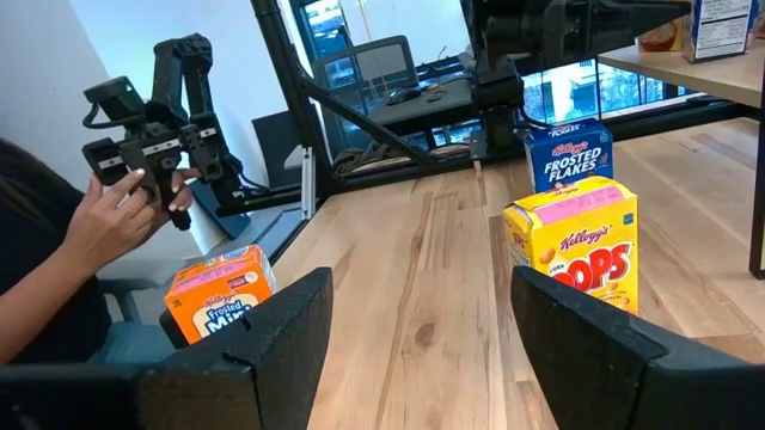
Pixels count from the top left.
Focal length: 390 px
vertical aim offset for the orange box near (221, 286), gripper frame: Down: 9.8 centimeters.
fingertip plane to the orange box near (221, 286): 16.1 centimeters.
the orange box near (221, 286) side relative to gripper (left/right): Left.
